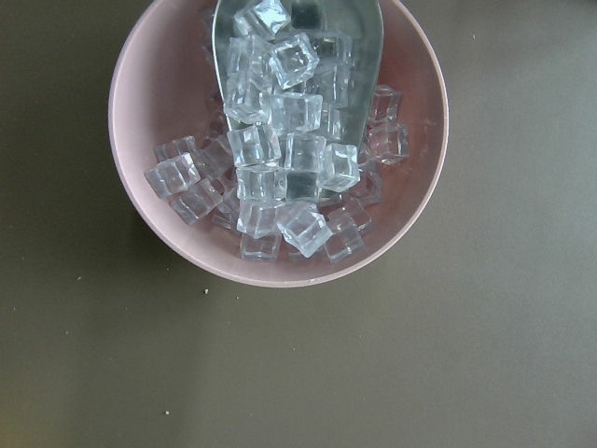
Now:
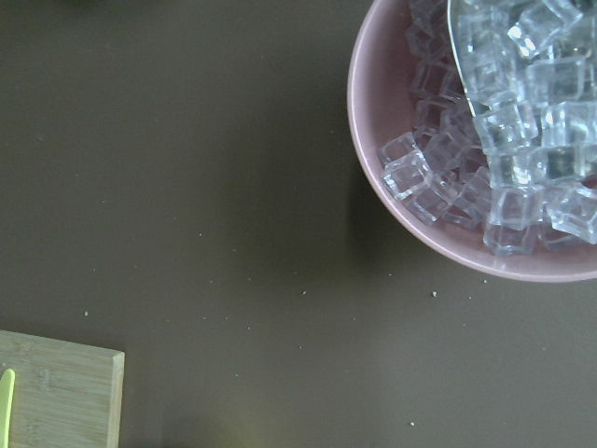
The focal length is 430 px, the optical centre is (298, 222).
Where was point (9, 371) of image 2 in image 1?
out of view
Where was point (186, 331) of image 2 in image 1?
out of view
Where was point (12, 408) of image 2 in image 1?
out of view
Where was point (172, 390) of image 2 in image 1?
out of view
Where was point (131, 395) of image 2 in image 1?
out of view
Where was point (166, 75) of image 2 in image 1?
out of view
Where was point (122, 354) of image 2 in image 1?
out of view
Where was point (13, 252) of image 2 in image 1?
out of view
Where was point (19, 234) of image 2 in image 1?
out of view
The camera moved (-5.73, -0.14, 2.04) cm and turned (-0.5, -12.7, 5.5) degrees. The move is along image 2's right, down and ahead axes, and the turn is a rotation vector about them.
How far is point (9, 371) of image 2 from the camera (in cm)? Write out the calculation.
In image 1: out of view, so can't triangulate
Depth by eye ≈ 36.2 cm
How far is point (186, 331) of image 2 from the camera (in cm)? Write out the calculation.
In image 1: out of view, so can't triangulate
Depth by eye ≈ 35.5 cm
